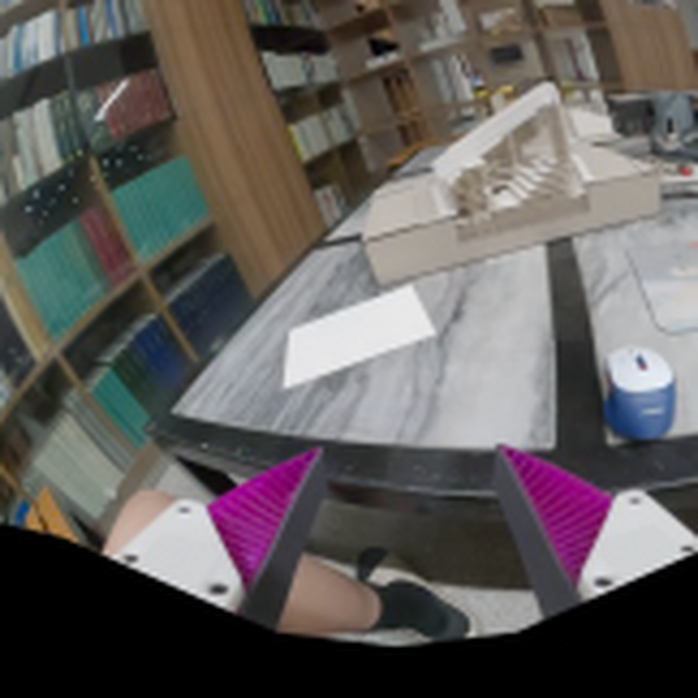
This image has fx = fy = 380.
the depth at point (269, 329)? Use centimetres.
62.8 cm.
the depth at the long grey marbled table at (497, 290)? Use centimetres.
46.9 cm.
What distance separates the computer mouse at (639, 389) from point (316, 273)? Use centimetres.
63.6 cm.
